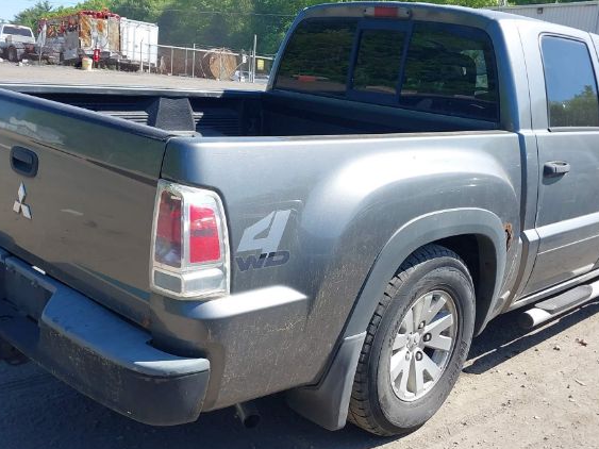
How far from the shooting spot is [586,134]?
14.3 ft

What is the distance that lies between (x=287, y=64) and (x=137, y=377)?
318 centimetres

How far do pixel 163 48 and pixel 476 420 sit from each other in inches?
1790

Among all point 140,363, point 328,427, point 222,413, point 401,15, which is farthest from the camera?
point 401,15

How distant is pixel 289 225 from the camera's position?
8.88 feet

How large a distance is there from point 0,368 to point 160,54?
47481mm

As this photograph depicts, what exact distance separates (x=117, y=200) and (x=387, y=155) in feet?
3.67

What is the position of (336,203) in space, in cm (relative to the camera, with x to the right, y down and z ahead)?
(14, -8, 285)

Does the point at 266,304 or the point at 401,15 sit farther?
the point at 401,15

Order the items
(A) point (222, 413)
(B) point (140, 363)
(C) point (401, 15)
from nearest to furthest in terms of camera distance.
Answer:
(B) point (140, 363), (A) point (222, 413), (C) point (401, 15)

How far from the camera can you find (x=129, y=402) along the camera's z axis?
8.44ft

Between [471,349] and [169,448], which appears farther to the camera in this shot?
[471,349]

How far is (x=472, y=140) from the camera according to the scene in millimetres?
3533

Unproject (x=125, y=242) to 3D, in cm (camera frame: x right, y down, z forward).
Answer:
(-63, 6, 271)

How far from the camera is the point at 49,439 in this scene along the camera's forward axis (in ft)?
11.0

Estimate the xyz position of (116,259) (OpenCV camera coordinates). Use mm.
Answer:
(-677, 128, 2756)

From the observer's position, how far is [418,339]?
11.6ft

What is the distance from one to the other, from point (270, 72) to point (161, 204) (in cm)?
320

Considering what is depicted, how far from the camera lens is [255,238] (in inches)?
103

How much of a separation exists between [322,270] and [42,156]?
4.04ft

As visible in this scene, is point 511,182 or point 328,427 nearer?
point 328,427

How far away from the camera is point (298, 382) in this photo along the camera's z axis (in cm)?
294

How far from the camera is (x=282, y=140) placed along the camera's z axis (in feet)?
8.98
